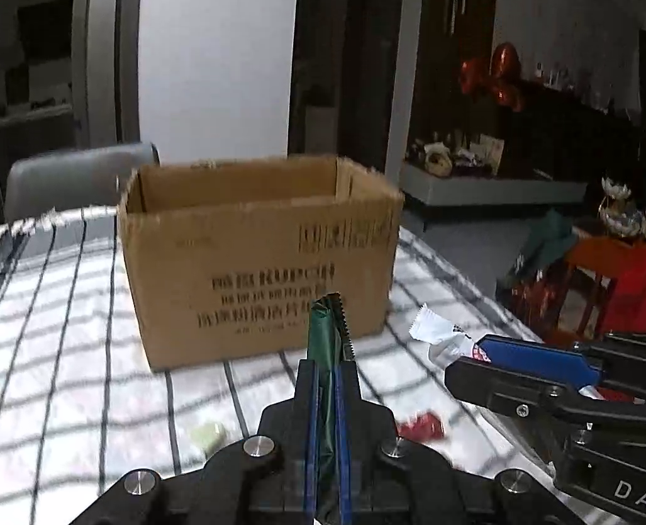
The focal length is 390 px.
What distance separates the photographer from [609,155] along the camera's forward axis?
307.4 centimetres

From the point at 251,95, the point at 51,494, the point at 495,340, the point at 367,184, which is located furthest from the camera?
the point at 251,95

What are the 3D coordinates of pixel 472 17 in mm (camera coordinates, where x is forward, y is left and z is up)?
(2223, -1062, 1769)

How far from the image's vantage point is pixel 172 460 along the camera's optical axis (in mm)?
245

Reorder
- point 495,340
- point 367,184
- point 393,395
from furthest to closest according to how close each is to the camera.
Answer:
point 367,184
point 393,395
point 495,340

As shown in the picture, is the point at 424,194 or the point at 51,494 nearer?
the point at 51,494

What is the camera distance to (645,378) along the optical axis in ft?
0.379

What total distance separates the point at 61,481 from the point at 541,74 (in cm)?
362.1

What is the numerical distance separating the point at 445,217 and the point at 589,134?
6.189ft

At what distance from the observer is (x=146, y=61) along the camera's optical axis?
3.835 feet

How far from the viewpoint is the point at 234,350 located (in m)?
0.338

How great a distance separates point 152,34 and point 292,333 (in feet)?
4.343

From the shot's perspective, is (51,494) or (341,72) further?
(341,72)

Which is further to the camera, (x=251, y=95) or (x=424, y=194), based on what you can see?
(x=424, y=194)

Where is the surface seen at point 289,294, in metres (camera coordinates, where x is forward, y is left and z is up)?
(0.326, 0.029, -0.027)

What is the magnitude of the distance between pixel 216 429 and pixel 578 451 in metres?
0.252

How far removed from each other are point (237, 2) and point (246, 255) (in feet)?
4.362

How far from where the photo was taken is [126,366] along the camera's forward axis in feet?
1.062

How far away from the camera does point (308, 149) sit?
3.606 meters

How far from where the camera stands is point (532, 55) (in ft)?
8.275

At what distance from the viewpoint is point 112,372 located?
0.313 m

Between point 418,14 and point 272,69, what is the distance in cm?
151.5

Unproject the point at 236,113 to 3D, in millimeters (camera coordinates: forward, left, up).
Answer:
(1400, 334, 579)
